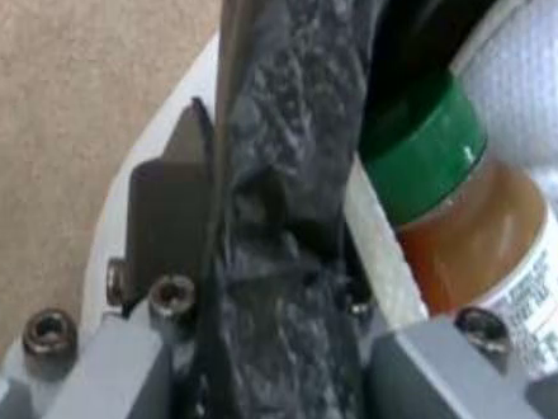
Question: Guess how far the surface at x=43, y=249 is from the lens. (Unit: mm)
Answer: It's about 425 millimeters away.

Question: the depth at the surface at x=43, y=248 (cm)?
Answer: 42.5 centimeters, roughly.

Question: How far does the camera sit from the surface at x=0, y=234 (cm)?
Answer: Maybe 41.3 centimeters.

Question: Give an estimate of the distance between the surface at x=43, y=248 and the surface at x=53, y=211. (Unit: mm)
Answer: Roughly 23 millimeters.

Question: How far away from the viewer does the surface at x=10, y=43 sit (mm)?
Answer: Roughly 463 millimeters.

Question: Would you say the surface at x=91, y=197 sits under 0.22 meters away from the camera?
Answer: no

